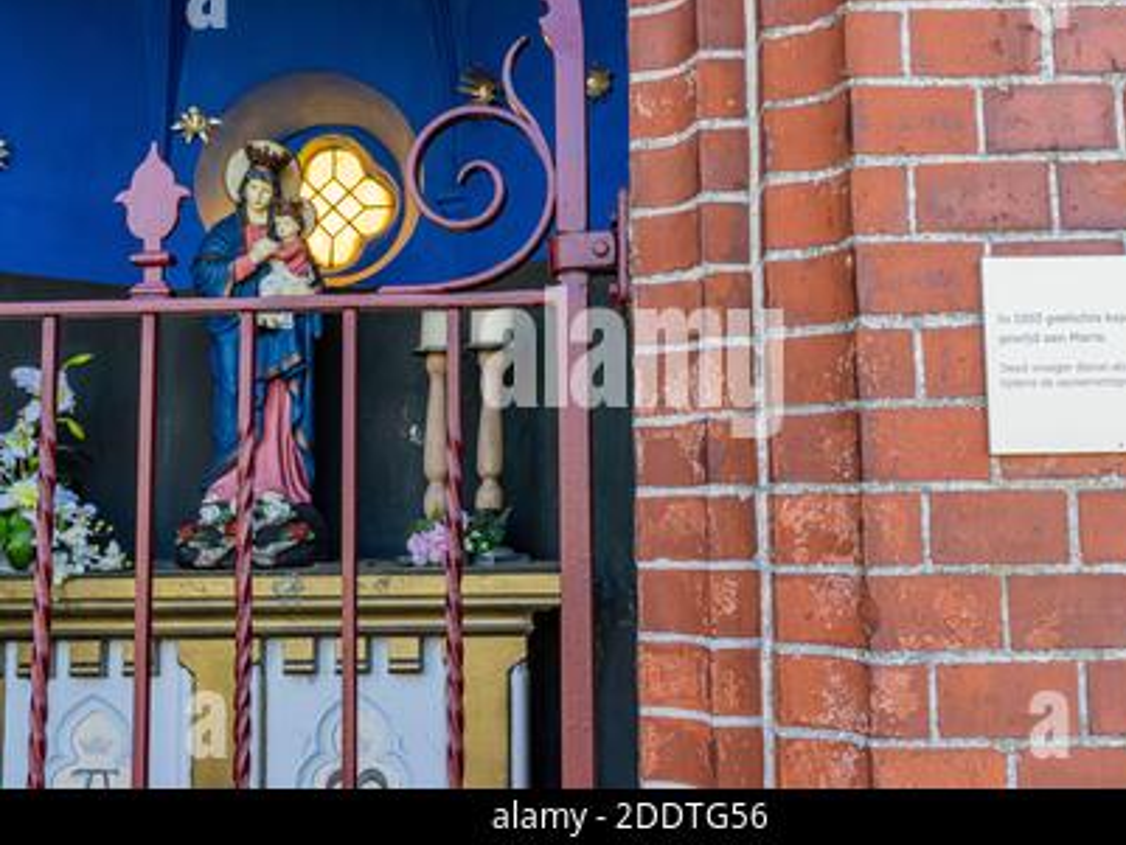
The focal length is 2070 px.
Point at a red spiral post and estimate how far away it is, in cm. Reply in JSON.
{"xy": [456, 565], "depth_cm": 156.9}
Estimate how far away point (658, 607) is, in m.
1.510
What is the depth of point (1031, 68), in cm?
146.6
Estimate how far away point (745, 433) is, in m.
1.490
